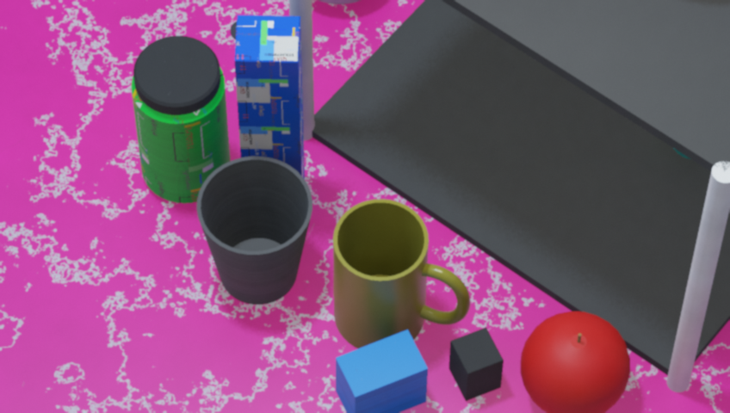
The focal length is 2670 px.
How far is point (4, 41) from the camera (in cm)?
216.7
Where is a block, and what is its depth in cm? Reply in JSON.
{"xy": [475, 364], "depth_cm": 196.4}
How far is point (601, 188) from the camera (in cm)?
208.6
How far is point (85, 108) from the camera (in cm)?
213.3
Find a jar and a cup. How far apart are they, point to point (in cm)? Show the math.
Jar: at (179, 116), depth ≈ 198.3 cm
Cup: at (256, 221), depth ≈ 205.0 cm
Difference across the image ≈ 9.5 cm
Depth difference = 205.0 - 198.3 = 6.7 cm
Straight-line distance = sqrt(difference across the image^2 + depth difference^2) = sqrt(9.5^2 + 6.7^2) = 11.6 cm
